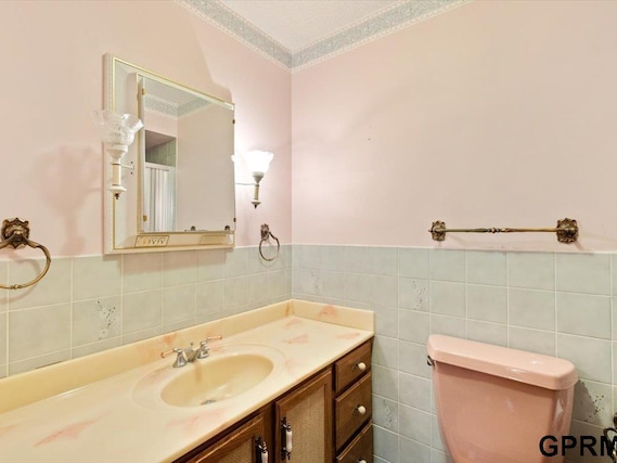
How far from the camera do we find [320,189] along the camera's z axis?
68.5 inches

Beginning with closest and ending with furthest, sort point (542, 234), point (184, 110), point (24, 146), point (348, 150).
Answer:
point (24, 146)
point (542, 234)
point (184, 110)
point (348, 150)

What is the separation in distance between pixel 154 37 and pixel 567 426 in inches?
81.4

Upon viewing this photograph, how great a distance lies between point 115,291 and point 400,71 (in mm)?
1556

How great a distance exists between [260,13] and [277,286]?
143 cm

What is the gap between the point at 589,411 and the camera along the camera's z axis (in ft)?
3.43

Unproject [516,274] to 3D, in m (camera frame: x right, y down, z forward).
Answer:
(0.82, 0.17, 1.17)

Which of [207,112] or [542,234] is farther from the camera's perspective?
[207,112]

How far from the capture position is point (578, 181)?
3.51 ft

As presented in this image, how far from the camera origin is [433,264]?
1364mm

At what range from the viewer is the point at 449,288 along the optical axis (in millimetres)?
1323

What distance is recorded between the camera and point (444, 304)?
1.34 metres

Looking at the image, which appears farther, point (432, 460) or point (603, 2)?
point (432, 460)

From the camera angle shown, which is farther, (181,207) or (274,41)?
(274,41)

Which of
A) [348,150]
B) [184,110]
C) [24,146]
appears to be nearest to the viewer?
[24,146]

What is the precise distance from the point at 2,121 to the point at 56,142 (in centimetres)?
12

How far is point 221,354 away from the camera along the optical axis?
1.27m

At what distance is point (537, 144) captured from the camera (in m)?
1.14

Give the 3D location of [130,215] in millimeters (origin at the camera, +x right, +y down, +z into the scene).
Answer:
(-656, -59, 1149)

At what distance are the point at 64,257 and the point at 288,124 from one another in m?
1.31

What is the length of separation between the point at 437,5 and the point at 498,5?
0.85 feet

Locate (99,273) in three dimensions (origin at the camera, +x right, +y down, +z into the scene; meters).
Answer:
(-0.72, 0.15, 1.07)

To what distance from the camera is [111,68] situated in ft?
3.59
